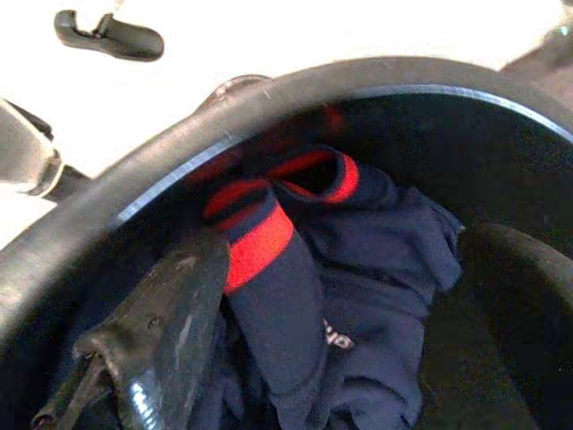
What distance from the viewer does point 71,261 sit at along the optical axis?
0.076 metres

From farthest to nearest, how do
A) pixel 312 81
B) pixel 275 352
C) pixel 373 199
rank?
pixel 373 199 > pixel 275 352 > pixel 312 81

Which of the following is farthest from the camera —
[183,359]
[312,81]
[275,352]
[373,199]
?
[373,199]

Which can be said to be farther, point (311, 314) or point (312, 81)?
point (311, 314)

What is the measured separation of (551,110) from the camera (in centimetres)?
11.9

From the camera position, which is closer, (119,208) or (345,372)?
(119,208)

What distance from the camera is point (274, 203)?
11.4cm

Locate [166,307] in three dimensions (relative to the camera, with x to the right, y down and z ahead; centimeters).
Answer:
(-2.2, 1.8, 6.4)

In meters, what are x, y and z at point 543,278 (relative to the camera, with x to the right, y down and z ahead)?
(0.049, 0.013, 0.069)

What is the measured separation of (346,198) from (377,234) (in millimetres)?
21

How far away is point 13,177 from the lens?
0.314m

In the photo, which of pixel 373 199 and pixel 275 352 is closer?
pixel 275 352

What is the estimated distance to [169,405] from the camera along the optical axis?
0.064m

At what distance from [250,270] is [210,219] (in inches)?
0.81

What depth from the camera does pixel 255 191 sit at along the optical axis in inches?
4.39

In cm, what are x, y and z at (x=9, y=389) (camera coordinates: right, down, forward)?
(-6.0, 3.9, 7.8)

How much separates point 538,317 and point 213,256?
2.68 inches

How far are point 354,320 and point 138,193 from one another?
106 mm

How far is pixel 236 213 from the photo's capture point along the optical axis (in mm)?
111

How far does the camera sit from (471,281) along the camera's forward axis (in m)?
0.100

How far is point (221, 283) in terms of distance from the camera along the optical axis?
86 millimetres

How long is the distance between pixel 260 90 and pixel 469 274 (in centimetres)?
7.3

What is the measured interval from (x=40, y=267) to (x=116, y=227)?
0.65 inches
